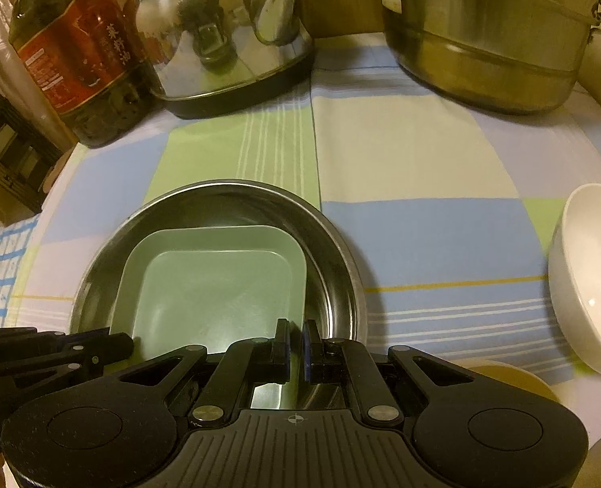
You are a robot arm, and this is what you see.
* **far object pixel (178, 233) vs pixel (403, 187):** pixel (403, 187)
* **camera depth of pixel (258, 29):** 240 millimeters
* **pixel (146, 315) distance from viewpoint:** 176 millimeters
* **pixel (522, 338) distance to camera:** 147 millimeters
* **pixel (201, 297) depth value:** 176 millimeters
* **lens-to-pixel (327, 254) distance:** 177 millimeters
